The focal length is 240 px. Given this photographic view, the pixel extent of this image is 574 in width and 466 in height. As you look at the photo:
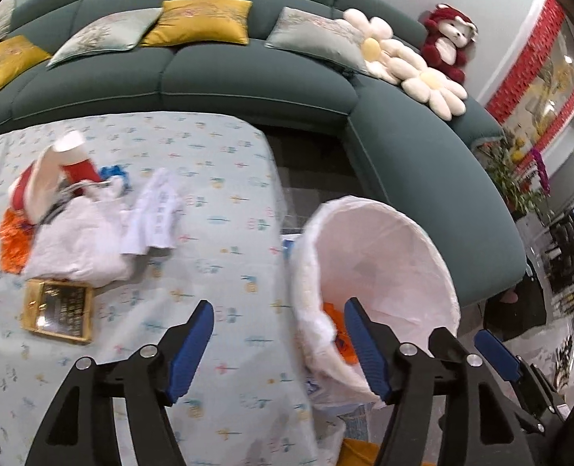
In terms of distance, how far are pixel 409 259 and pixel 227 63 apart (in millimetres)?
771

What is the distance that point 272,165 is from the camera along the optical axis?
0.360m

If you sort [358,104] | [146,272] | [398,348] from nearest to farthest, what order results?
[398,348], [146,272], [358,104]

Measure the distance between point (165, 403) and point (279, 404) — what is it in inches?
6.22

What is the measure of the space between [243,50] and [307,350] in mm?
925

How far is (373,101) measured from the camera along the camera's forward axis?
0.771 metres

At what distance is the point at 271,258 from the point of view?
0.258 metres

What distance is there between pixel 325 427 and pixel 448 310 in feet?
0.779

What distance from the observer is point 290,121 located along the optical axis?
84.7 cm

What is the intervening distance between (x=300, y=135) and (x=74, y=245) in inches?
45.66

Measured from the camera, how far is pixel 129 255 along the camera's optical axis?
0.191 meters

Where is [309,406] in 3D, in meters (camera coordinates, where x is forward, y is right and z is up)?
(0.187, 0.023, -0.164)

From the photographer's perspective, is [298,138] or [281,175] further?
[298,138]

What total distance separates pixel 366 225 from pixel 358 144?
0.521 m

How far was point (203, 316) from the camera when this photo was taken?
0.339 ft

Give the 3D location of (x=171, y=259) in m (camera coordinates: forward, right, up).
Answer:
(0.224, -0.116, -0.027)

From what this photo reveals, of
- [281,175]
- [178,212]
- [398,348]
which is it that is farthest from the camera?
[281,175]

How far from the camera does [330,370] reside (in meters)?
0.184

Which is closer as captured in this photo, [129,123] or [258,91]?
[129,123]

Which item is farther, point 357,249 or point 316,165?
point 316,165

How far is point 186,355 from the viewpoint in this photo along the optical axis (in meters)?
0.079

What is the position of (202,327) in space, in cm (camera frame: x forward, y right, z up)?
(10.0, -3.8, -4.3)

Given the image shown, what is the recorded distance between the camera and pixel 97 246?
16.4 centimetres
